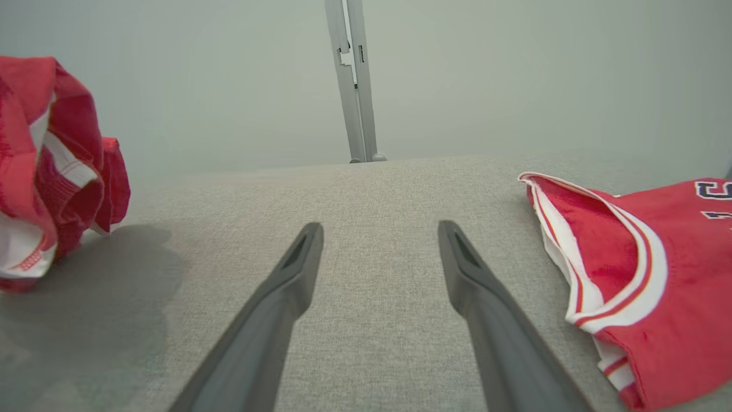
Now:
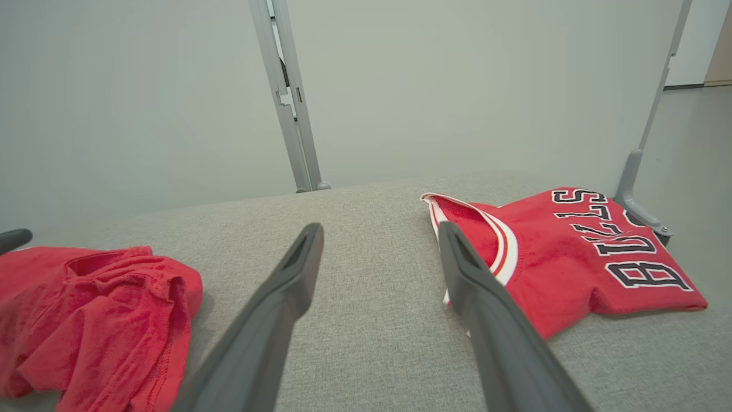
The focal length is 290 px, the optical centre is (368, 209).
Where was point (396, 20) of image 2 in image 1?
out of view
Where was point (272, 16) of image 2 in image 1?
out of view
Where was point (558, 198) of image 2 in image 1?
[705, 192]
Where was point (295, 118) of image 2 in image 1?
[355, 85]
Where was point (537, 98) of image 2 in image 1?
[644, 66]
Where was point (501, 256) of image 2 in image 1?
[645, 266]
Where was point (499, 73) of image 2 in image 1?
[600, 33]
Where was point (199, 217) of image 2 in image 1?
[256, 182]
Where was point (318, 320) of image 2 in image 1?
[397, 320]
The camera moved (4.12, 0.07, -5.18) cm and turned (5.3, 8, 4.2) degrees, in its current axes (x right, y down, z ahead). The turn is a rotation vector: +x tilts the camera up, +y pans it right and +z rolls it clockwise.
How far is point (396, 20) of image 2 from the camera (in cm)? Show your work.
In image 1: out of view, so can't triangulate
Depth ≈ 65.9 cm
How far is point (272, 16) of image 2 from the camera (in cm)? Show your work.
In image 1: out of view, so can't triangulate
Depth ≈ 63.8 cm
